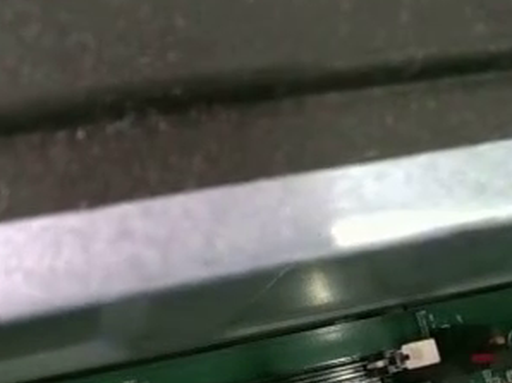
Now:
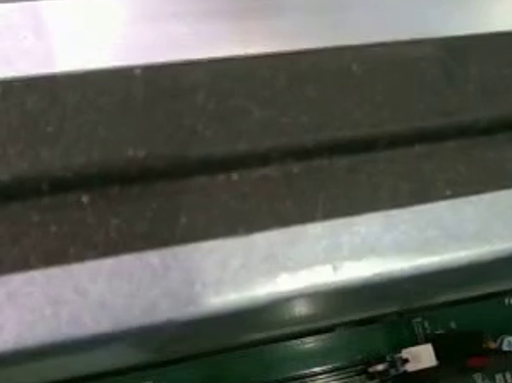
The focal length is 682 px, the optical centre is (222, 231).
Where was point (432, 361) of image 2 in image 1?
[434, 358]
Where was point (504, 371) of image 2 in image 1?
out of view
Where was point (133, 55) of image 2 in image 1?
hidden
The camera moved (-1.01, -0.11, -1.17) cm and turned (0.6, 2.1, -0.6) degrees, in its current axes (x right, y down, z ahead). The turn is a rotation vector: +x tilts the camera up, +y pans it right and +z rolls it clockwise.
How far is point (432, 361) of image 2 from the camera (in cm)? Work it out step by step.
In image 1: (434, 358)
Lens distortion: small
With the camera's turn undone = (434, 358) rotated by (-0.6, -2.1, 0.6) degrees = (406, 366)
Disparity in x = 406 - 432 = -26 px
Pixels from centre = 406 - 222 = 184 px
Depth = (focal length × move right - pixels from centre × move ahead) / disparity = (682 × (-1.01) - 184 × (-1.17)) / (-26) = (-688.82 - (-215.28)) / (-26) = -473.54 / (-26) = 18.2 cm
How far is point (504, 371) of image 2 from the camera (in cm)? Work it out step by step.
In image 1: out of view, so can't triangulate
Estimated depth ≈ 21.2 cm
